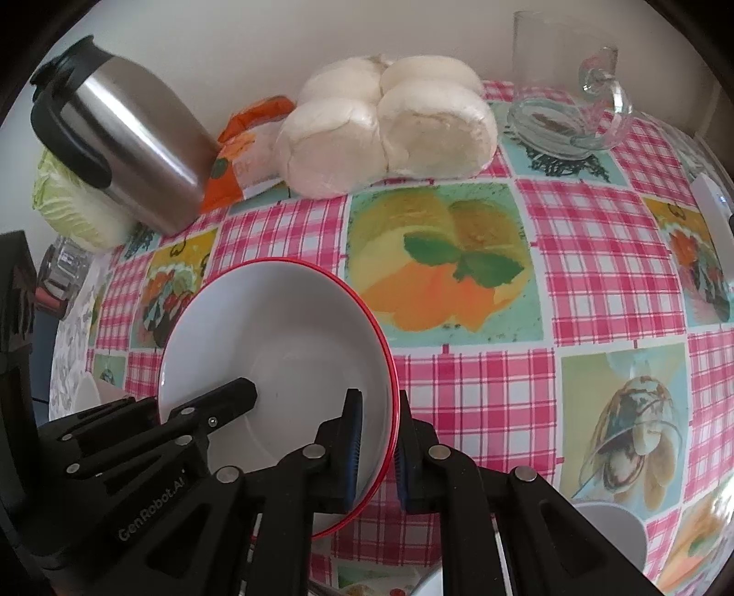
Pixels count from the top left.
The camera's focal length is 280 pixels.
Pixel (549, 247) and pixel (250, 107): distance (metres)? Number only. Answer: 0.312
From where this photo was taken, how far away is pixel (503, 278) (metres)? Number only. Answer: 0.144
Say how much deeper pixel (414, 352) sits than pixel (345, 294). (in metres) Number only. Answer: 0.043
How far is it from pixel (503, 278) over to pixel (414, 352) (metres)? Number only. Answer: 0.065
